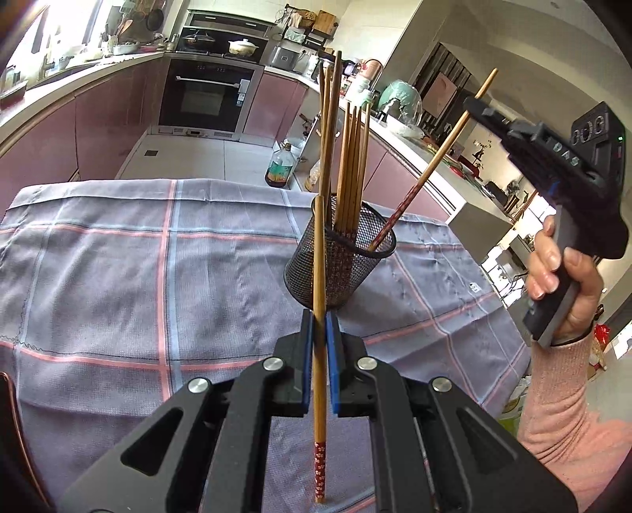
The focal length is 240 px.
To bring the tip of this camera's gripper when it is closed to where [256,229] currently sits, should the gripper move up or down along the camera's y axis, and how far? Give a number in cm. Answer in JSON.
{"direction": "up", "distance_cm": 6.8}

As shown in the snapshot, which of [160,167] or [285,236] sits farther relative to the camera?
[160,167]

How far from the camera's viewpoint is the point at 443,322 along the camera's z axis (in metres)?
0.33

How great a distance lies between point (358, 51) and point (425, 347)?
2.27 meters

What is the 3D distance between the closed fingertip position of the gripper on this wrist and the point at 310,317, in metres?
0.02

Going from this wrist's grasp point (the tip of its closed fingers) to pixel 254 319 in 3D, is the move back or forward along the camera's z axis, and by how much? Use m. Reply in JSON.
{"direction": "forward", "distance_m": 0.092}

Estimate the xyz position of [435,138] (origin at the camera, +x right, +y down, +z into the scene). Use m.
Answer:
(1.351, -1.349, 2.341)

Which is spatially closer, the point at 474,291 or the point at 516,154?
the point at 516,154

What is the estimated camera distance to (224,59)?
1.41 m

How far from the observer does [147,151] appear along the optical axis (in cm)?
146.1

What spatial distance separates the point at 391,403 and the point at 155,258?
24.7 cm

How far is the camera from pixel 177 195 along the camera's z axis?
10.92 inches

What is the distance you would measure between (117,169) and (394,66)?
2.01m

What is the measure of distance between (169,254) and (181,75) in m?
2.11

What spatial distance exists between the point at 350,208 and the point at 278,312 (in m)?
0.13

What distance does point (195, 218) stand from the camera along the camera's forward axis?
10.72 inches

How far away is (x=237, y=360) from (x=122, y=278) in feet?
0.45

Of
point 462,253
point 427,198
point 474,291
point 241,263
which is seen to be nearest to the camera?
point 241,263

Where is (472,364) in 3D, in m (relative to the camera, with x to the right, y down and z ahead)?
(0.237, 0.168, 0.289)

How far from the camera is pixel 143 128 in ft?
4.76

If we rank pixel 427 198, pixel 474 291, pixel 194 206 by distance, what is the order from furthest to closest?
pixel 427 198
pixel 474 291
pixel 194 206

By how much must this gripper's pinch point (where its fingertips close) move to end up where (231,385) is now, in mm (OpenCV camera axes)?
(-29, 9, -61)

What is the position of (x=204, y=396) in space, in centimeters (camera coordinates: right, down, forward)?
(-3.5, 4.3, 5.9)

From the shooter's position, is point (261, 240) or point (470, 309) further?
point (470, 309)

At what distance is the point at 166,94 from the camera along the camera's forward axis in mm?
1434

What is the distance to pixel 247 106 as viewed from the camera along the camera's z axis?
1.84 meters

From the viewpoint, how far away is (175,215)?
10.31 inches
